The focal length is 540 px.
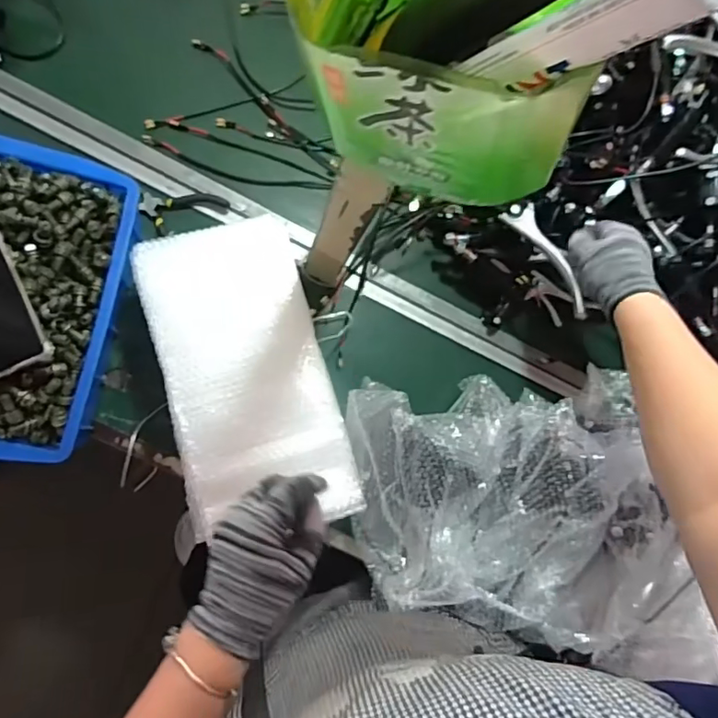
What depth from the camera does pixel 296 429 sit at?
1.732 feet

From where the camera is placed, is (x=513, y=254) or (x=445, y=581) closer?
(x=445, y=581)

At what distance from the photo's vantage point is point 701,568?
387 millimetres

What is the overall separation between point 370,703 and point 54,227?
48.2 cm

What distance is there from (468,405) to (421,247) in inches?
8.39

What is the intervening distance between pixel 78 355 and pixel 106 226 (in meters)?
0.133

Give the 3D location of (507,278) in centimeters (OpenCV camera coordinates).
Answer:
(18.2, -9.7, 69.3)

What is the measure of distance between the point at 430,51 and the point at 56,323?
1.464ft

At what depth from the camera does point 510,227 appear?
0.628 metres

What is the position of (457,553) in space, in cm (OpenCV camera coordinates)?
(10.9, 21.6, 59.3)

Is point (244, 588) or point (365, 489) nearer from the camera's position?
point (244, 588)

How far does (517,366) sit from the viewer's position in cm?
69.0

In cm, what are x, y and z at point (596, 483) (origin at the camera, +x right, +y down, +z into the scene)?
(23.6, 12.6, 54.8)

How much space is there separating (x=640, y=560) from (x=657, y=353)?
0.741ft

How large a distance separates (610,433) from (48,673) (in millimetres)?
1750

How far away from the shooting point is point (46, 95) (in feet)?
2.053

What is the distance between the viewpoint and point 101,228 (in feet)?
1.772

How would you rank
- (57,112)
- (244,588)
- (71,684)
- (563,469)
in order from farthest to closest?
1. (71,684)
2. (57,112)
3. (563,469)
4. (244,588)

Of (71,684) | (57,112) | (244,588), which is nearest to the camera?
(244,588)

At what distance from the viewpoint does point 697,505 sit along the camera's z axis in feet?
1.333

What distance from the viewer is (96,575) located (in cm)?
156.2

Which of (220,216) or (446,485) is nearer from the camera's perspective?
(446,485)

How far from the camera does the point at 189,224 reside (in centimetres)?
64.1
